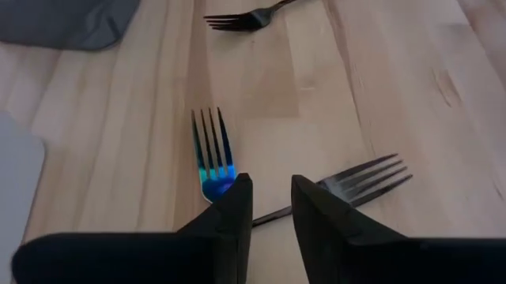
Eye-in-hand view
> How far forward, along the gripper's axis, is the blue fork seen at [211, 154] from the tips of the jaws?
7.4 centimeters
> is it lined up with the blue fork seen at [211, 154] within 2 centimeters or not
(Y/N)
N
> What's the distance from my viewpoint to the dark fork seen at [356, 181]?
17.6 centimeters
